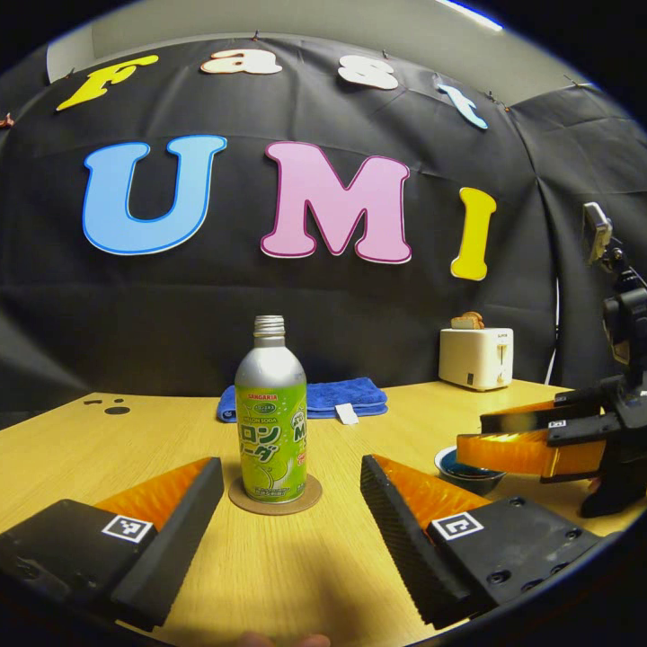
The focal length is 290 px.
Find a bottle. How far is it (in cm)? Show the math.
Location: (272, 376)
Endpoints: (237, 411), (306, 407)
Span in the image = √((306 − 237)² + (411 − 407)²) = 69 px
True span ≈ 5.9 cm
Depth = focal length × true span ÷ span in the image = 290 × 5.9 ÷ 69 = 24.8 cm
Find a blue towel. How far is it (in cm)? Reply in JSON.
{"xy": [356, 392], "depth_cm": 56.2}
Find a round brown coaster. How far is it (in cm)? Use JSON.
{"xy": [264, 509], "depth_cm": 22.1}
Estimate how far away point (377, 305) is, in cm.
63.0
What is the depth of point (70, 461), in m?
0.256
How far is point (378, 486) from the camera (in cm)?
10.8
